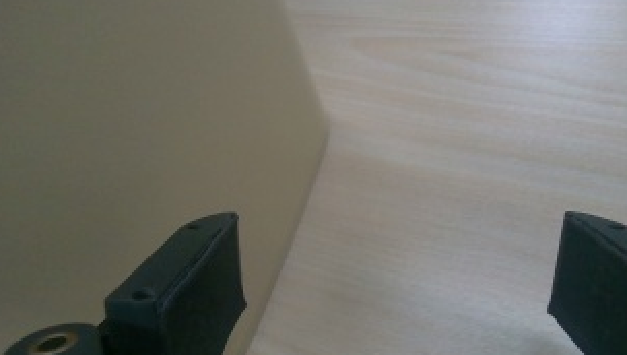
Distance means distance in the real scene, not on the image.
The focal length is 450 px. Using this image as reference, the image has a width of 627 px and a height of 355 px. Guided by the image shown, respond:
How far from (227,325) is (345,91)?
5.43 inches

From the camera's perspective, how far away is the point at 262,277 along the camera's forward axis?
0.501 ft

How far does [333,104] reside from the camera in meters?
0.202

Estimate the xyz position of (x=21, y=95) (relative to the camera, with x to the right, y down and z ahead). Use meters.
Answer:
(-0.045, -0.012, 0.075)

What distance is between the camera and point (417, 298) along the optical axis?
0.455 ft

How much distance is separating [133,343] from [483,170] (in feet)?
0.425

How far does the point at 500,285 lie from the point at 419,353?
3.2 centimetres

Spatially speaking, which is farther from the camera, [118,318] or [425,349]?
[425,349]

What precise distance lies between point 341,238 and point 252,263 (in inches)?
1.43

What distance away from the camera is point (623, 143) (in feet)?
0.475

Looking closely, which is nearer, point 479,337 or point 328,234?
point 479,337

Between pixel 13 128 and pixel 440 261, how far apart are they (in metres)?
0.117

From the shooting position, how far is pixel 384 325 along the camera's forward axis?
0.451 feet

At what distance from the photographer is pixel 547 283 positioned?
5.02 inches

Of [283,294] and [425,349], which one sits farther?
[283,294]

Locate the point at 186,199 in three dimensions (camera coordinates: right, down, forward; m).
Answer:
(-0.027, 0.005, 0.098)

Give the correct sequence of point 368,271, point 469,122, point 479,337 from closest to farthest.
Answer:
point 479,337 → point 368,271 → point 469,122

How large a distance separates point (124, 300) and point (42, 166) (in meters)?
0.041

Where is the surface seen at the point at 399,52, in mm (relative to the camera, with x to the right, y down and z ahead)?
(40, -57, 208)

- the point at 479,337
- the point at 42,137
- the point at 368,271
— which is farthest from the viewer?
the point at 368,271

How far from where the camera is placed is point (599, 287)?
3.05 inches

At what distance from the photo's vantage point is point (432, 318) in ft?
0.437

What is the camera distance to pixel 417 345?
13.0cm
